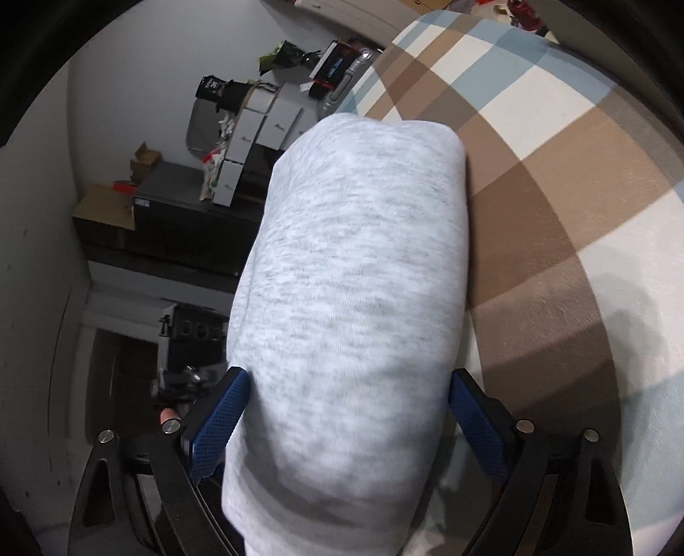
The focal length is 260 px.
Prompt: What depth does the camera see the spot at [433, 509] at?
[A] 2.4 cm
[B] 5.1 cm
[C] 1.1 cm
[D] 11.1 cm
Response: [D] 11.1 cm

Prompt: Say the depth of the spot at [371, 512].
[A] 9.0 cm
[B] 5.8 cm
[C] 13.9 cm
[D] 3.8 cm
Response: [A] 9.0 cm

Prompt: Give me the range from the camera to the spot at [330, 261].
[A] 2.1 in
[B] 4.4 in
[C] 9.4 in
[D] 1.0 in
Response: [B] 4.4 in

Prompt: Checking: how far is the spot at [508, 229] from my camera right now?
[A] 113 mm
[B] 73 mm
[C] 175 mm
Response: [A] 113 mm

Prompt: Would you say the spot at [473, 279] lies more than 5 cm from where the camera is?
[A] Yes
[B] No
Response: [A] Yes

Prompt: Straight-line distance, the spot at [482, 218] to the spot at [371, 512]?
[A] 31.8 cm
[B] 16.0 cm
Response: [B] 16.0 cm

